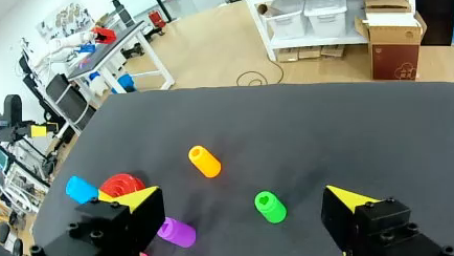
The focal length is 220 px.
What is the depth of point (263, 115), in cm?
39.4
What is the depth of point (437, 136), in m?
0.233
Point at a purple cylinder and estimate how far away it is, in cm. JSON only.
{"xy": [175, 232], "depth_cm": 24.7}
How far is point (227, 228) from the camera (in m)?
0.277
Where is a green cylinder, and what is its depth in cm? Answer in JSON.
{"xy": [268, 204], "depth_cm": 23.1}
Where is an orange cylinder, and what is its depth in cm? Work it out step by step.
Position in the image: (201, 156)
Edges: (191, 148), (217, 173)
Apparent span = √((217 - 191)² + (173 - 148)²) = 36 px
Physical span ≈ 5.7 cm
Depth = focal length × physical span / apparent span = 220 × 5.7 / 36 = 34.8 cm
